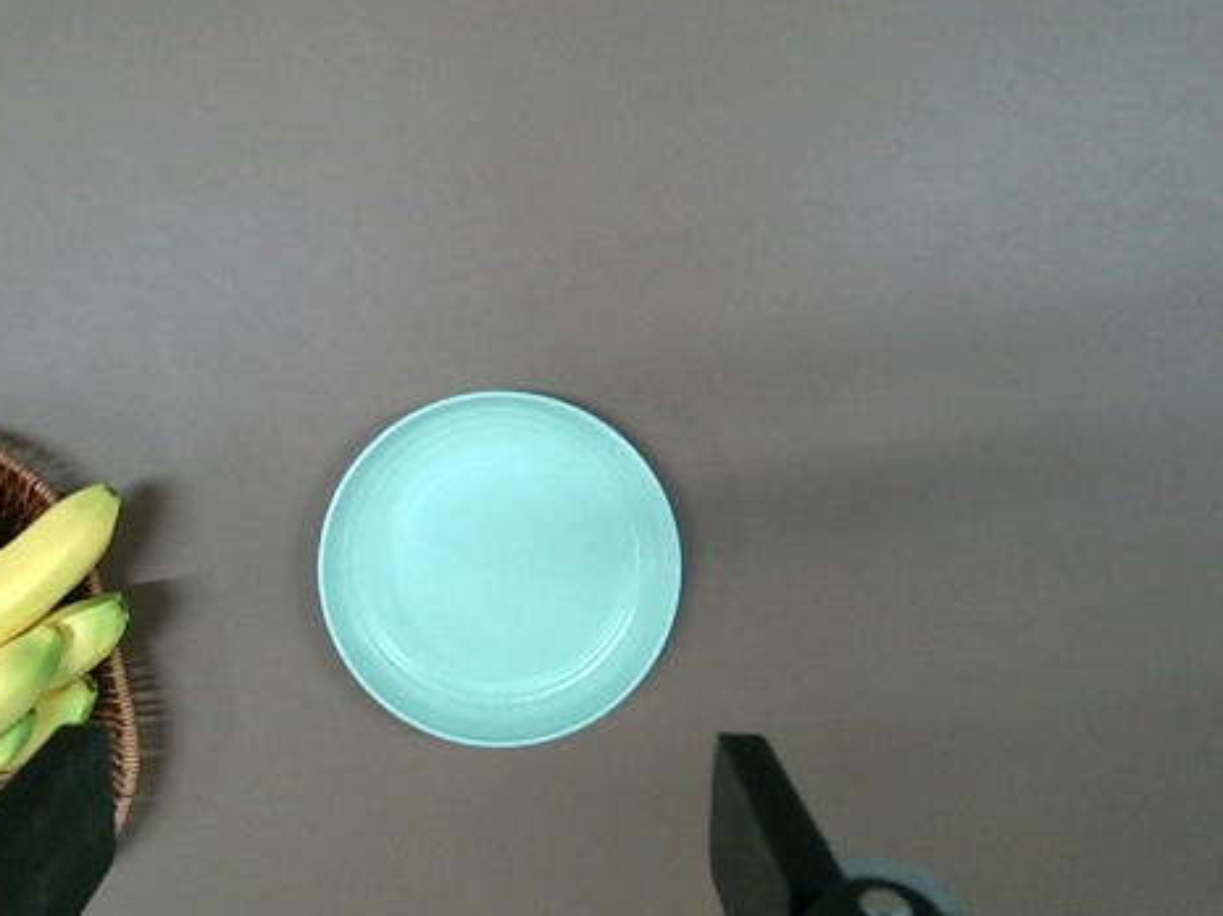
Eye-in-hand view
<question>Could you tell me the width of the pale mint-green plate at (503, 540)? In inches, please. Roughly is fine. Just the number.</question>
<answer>8</answer>
